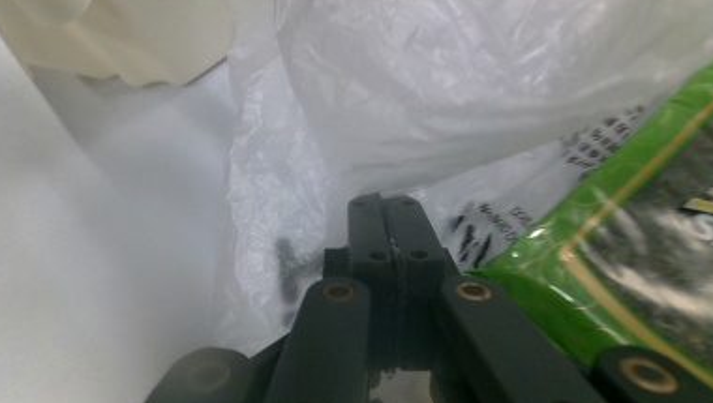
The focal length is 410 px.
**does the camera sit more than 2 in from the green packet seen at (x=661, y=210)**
yep

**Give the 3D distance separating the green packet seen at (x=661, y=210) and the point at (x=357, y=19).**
4.5 in

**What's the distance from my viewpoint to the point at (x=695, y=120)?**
4.9 in

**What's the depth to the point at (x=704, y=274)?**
4.3 in

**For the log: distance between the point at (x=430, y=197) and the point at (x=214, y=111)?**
4.2 in

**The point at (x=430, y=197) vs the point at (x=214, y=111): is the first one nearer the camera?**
yep

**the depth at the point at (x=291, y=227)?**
4.9 in

